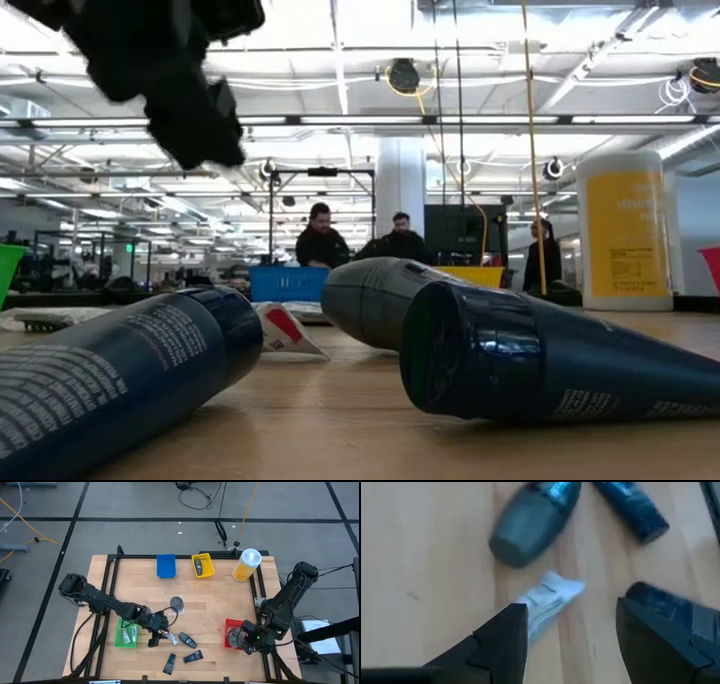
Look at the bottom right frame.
- the small white tube at (550, 599) forward distance from tips along the tool axis: 8.4 cm
- the small white tube at (550, 599) left-right offset from the fingertips: left by 0.6 cm
